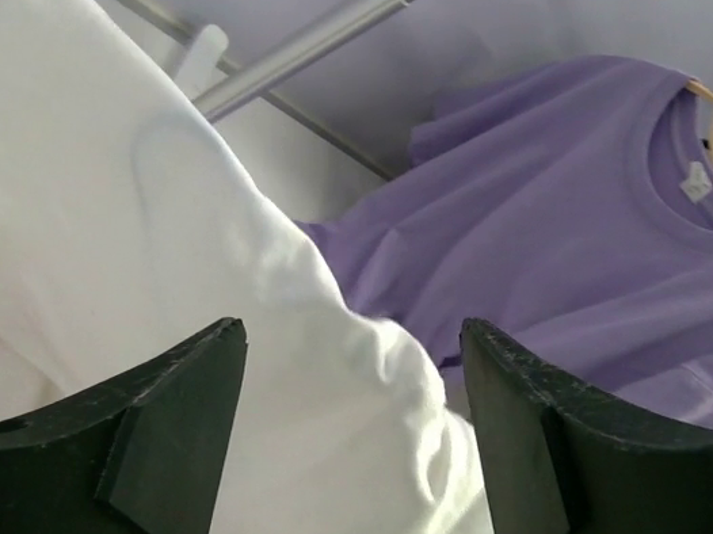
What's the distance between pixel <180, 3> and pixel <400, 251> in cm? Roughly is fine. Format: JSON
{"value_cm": 35}
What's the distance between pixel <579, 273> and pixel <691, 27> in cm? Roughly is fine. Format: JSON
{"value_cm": 44}
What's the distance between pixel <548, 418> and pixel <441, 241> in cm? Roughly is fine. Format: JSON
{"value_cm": 50}
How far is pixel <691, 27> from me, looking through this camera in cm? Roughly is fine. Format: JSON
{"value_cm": 67}
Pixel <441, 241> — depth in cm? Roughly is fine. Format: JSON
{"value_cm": 57}
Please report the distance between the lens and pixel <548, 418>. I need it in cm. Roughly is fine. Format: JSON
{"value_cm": 8}
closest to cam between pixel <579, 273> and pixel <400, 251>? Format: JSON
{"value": "pixel <579, 273>"}
